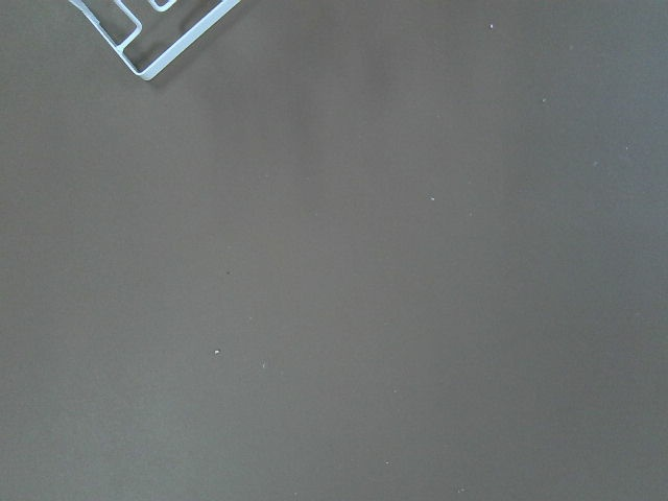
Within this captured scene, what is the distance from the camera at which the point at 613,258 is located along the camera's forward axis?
0.361 meters

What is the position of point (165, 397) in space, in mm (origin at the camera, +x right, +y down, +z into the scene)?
(-131, 111, 376)

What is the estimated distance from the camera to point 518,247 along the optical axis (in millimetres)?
362

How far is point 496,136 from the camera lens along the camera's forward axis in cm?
35.7

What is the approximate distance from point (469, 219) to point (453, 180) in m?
0.032

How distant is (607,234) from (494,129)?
115 mm

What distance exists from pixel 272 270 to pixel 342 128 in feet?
0.387

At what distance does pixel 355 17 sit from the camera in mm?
354

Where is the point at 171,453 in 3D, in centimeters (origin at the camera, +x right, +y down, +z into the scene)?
(-12.7, 15.6, 37.8)

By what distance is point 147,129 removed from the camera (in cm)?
36.2

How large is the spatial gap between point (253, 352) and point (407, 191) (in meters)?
0.169

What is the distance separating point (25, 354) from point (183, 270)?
0.141 meters

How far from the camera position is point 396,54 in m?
0.355

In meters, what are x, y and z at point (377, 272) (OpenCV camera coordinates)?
(0.032, 0.015, 0.365)

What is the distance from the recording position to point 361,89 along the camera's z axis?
1.170ft

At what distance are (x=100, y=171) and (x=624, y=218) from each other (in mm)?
392

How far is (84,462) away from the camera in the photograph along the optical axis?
0.381 m

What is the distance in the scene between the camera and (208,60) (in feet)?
1.174
